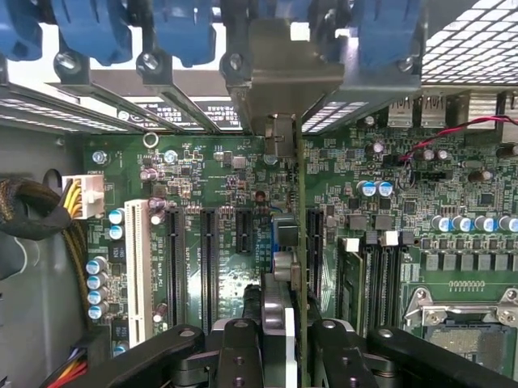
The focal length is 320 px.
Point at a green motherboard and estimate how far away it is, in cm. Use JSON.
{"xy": [218, 173], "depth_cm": 18.7}
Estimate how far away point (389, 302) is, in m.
0.191
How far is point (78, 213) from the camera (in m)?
0.165
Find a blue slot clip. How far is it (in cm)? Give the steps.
Position in the image: (182, 28)
Edge pixels: (155, 34), (214, 31)
Size in the image = √((214 - 155)² + (34 - 31)²) = 59 px
True size ≈ 1.2 cm
Depth = focal length · true size / size in the image = 320 · 1.2 / 59 = 6.5 cm
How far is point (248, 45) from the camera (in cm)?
7.5
